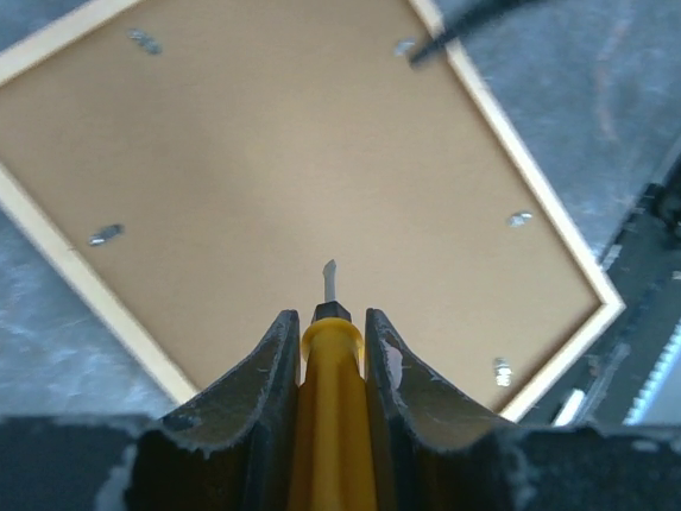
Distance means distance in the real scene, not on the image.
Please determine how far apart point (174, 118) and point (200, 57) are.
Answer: 4.7 cm
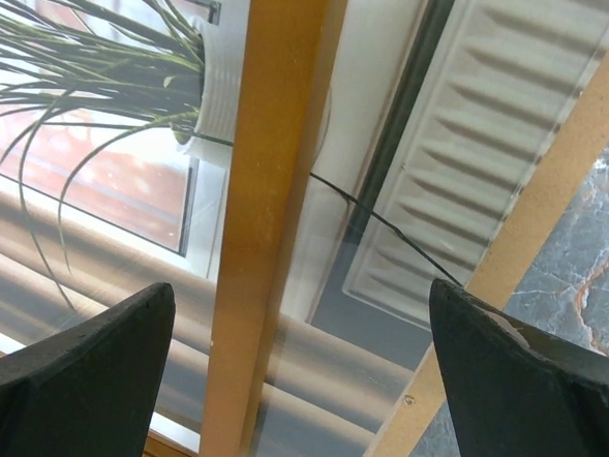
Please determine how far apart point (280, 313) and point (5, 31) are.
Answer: 15.5 cm
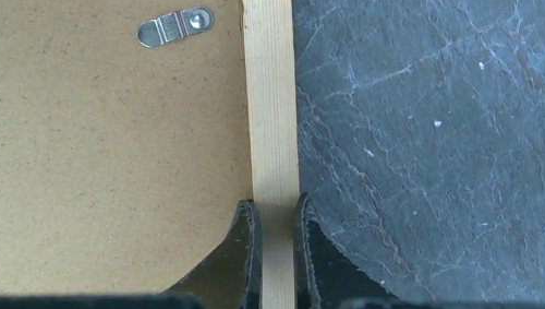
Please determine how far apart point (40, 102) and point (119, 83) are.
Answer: 2.3 cm
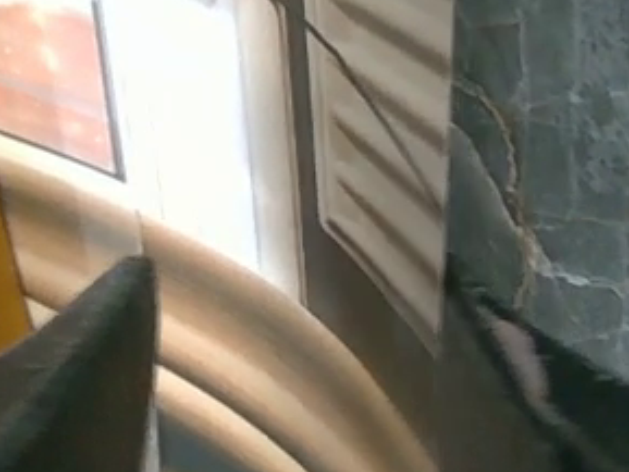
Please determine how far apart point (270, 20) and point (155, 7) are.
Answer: 2.9 cm
